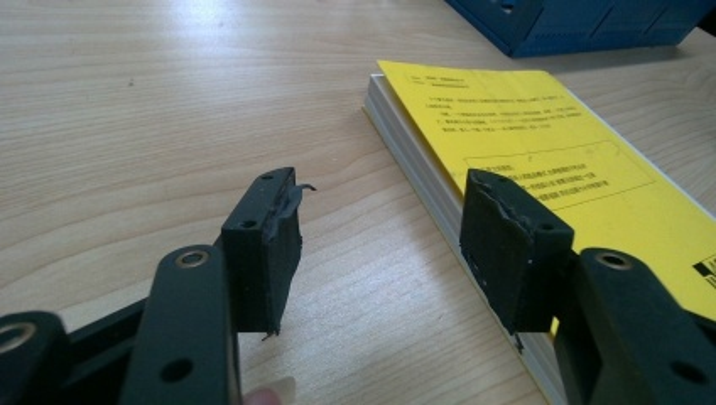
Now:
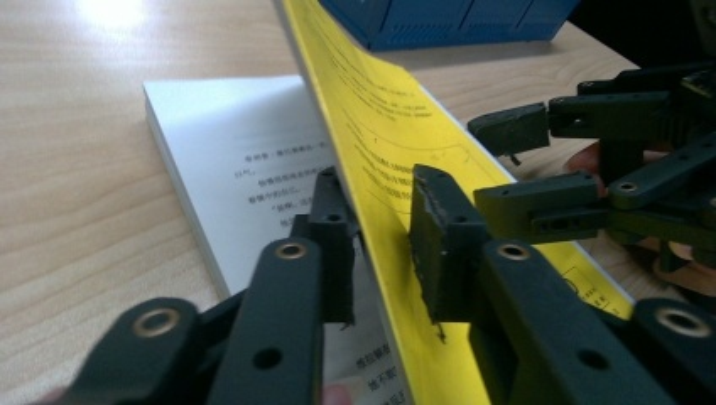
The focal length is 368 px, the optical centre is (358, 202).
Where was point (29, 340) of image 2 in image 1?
[338, 251]
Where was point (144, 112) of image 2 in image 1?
[361, 102]
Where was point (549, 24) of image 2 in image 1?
[677, 29]
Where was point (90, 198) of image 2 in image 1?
[344, 163]
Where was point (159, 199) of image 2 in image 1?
[388, 168]
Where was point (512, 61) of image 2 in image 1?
[639, 66]
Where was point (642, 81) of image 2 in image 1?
out of view
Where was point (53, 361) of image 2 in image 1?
[356, 266]
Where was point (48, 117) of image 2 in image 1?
[301, 104]
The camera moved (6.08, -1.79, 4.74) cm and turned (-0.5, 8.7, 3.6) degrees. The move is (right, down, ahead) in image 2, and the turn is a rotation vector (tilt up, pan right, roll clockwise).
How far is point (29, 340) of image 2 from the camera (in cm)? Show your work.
In image 1: (338, 251)
Lens distortion: small
Without the rotation = (338, 251) rotated by (0.5, -8.7, -3.6) degrees = (284, 252)
Disparity in x = 284 - 29 = 255 px
Pixels from centre = 284 - 358 = -74 px
Depth = (focal length * move right - pixels from centre * move ahead) / disparity = (368 * 6.08 - (-74) * 4.74) / 255 = (2237.44 - (-350.76)) / 255 = 2588.2 / 255 = 10.1 cm
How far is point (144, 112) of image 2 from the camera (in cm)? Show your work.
In image 1: (361, 102)
Lens distortion: small
Without the rotation = (361, 102) rotated by (0.5, -8.7, -3.6) degrees = (298, 99)
Disparity in x = 298 - 144 = 154 px
Pixels from centre = 298 - 358 = -60 px
Depth = (focal length * move right - pixels from centre * move ahead) / disparity = (368 * 6.08 - (-60) * 4.74) / 154 = (2237.44 - (-284.4)) / 154 = 2521.84 / 154 = 16.4 cm
